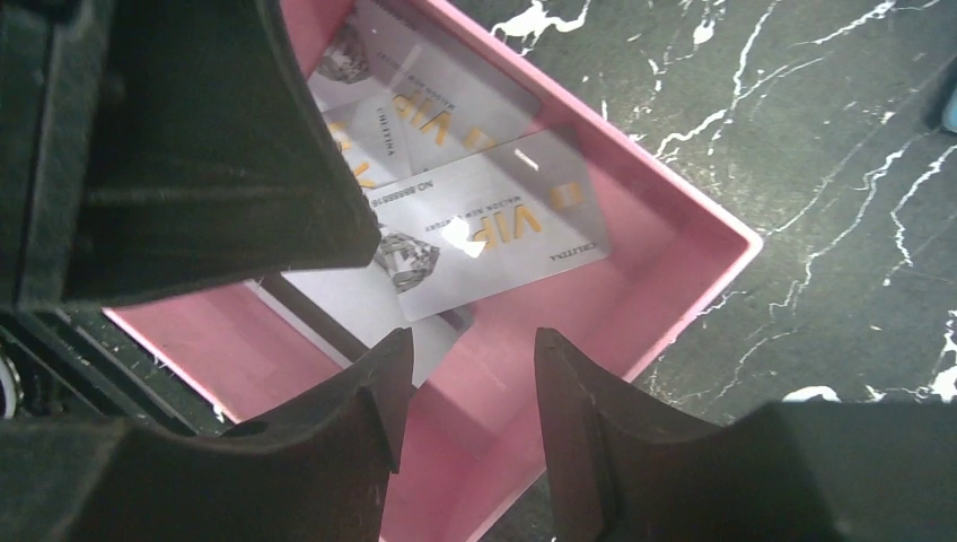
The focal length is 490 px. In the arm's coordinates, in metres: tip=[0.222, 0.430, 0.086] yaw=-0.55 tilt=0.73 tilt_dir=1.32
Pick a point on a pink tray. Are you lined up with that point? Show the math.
Pink tray: pixel (620, 304)
Going straight down, the gripper lands at: (489, 297)
Offset right in the picture ≈ 0.050 m
Offset up in the picture ≈ -0.002 m
Picture right, in the arm's axes = (cos(yaw), sin(yaw)) = (cos(-0.55), sin(-0.55)) = (0.853, -0.523)
Picture up, in the arm's axes = (-sin(yaw), cos(yaw)) = (0.523, 0.853)
Move = offset right × picture right + offset up × picture up = 0.050 × (0.853, -0.523) + (-0.002) × (0.523, 0.853) = (0.042, -0.028) m
Goal = tip + move = (0.222, 0.430) + (0.042, -0.028) = (0.264, 0.402) m
Distance to move = √(0.042² + (-0.028)²) = 0.050 m
Lined up (within 0.02 m)? 0.050 ≥ 0.02, so no
